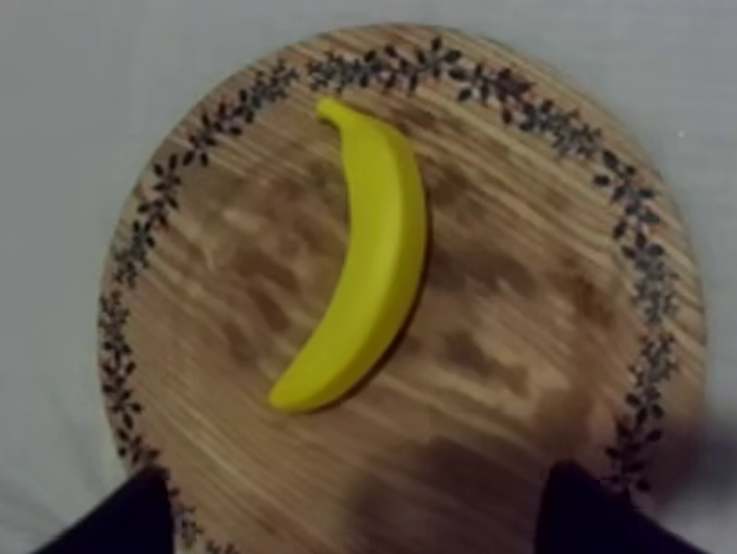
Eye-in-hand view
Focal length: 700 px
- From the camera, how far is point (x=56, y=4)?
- 44.4 centimetres
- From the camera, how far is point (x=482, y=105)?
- 33.2 centimetres
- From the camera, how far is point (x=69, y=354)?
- 43.1 centimetres
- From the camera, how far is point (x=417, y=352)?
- 34.2 centimetres
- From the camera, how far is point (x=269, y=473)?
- 36.6 centimetres
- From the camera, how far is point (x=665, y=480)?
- 29.6 centimetres
